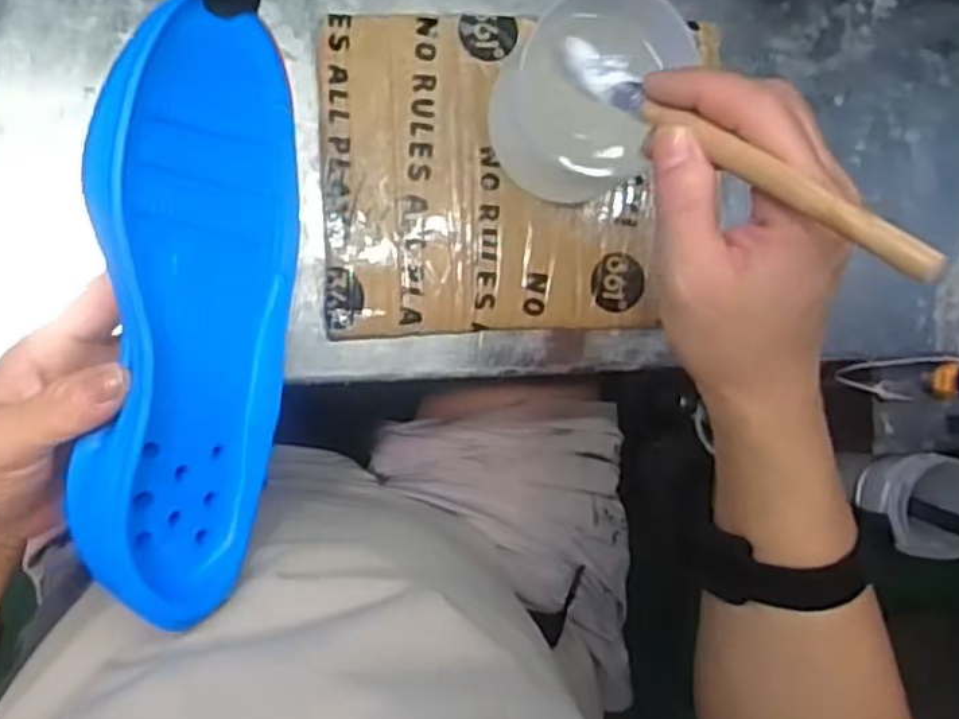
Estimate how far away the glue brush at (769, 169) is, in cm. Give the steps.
Opposite edges: (560, 51), (944, 275)
Actual span across the line of sight ≈ 16.4 cm
Span in the image = √((944 − 560)² + (275 − 51)²) = 445 px
Focal length ≈ 820 px
Depth = focal length × actual span / span in the image = 820 × 16.4 / 445 = 30.2 cm
